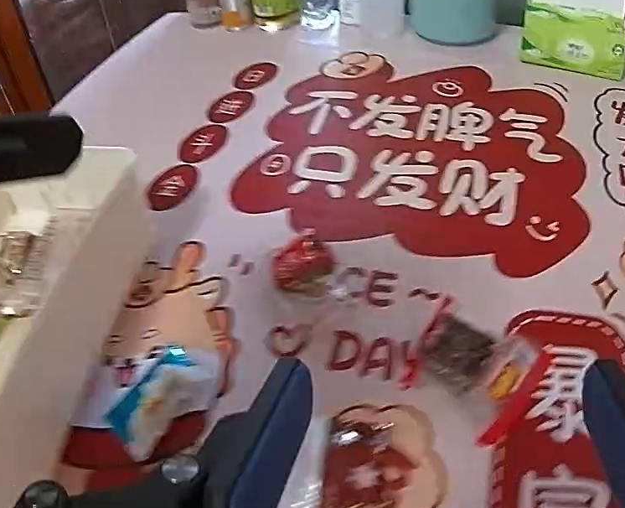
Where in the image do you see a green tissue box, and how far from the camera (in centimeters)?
[575,34], 49.2 centimeters

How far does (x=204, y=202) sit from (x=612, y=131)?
1.357ft

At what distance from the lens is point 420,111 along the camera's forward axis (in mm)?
512

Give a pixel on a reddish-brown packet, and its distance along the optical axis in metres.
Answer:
(353,480), 0.276 metres

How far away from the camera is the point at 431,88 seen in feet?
1.764

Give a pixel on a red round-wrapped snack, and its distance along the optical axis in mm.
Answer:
(300,264), 363 mm

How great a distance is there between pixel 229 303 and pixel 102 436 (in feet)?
0.464

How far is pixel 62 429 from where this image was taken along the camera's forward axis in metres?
0.325

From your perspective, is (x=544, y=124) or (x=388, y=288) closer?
(x=388, y=288)

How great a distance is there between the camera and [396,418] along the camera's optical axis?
309 mm

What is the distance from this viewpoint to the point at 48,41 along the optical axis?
3.671 feet

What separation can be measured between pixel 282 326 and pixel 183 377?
0.082 meters

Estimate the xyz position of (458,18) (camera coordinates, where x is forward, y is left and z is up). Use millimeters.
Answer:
(565, -168, 291)

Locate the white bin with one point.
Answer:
(51, 326)

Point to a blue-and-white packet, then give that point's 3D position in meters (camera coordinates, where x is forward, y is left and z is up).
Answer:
[162, 395], at (0.322, 0.102, -0.091)

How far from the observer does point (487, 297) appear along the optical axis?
0.354 metres

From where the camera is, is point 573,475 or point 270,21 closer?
point 573,475

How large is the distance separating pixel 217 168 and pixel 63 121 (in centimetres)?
36.7

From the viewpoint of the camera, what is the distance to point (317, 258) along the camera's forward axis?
0.365 metres

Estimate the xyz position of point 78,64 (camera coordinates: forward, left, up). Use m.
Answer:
(1.251, 0.678, 0.494)

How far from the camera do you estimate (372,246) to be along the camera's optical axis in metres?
0.403

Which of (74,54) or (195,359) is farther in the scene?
(74,54)
